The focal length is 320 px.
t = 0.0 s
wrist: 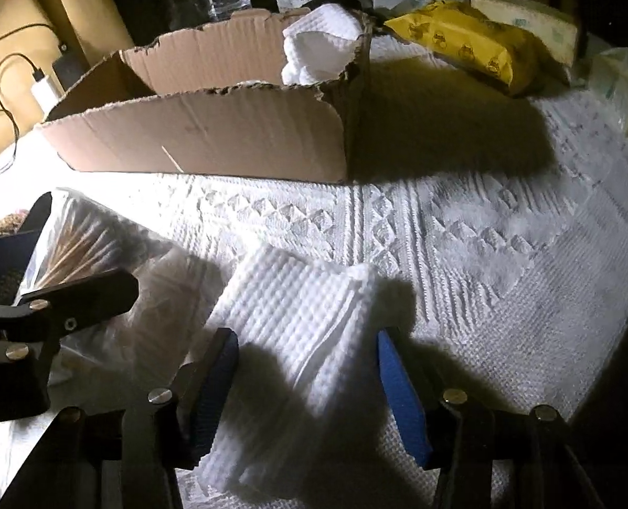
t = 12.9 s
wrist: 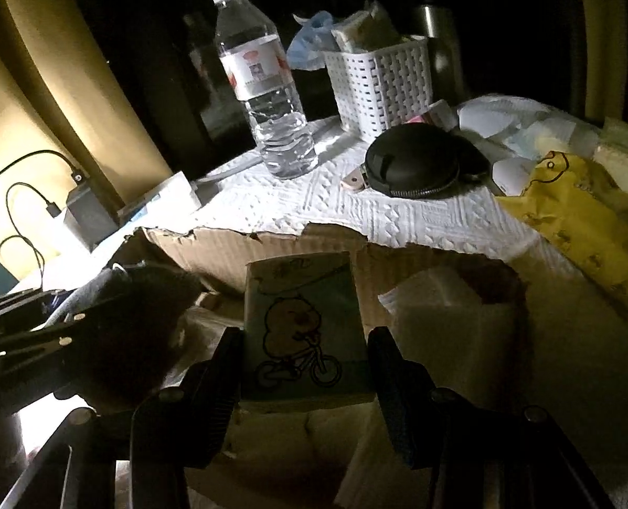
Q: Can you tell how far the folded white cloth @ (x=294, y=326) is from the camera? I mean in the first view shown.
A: 0.122 m
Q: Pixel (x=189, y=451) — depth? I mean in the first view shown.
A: 0.064 m
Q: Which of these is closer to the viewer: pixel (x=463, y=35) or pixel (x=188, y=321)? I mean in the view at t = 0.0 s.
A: Pixel (x=188, y=321)
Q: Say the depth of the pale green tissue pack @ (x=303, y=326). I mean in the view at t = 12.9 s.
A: 0.112 m
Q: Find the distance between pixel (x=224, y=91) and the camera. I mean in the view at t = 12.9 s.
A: 0.450 m
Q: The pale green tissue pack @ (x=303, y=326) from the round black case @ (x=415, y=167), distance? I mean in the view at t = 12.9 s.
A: 0.189 m
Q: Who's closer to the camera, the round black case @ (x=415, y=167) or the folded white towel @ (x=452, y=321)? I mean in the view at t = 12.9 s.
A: The folded white towel
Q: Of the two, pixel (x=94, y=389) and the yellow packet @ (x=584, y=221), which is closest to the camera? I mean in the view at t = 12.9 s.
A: Pixel (x=94, y=389)
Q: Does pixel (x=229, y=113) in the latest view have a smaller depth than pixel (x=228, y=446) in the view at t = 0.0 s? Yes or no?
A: No
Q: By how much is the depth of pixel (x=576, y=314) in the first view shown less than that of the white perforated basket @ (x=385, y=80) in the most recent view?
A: 0.181 m
